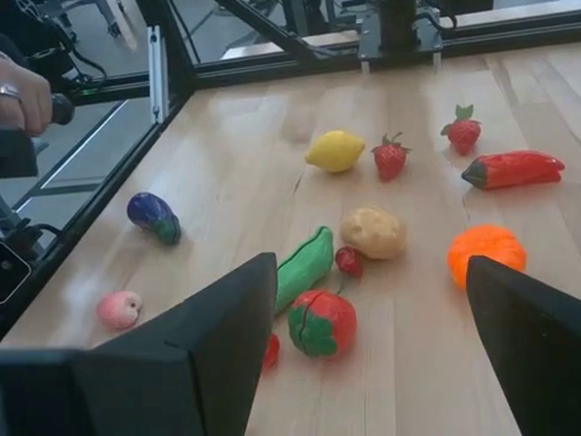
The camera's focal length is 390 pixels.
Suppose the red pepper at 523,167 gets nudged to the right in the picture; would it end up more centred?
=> No.
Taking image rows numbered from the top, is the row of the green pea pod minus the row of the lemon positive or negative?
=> Positive.
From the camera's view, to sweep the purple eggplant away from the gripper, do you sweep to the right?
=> No.
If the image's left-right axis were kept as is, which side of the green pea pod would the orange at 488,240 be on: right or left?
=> Right.
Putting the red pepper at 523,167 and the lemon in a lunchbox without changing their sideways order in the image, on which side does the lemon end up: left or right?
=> Left.
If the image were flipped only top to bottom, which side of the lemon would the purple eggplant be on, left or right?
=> Left.
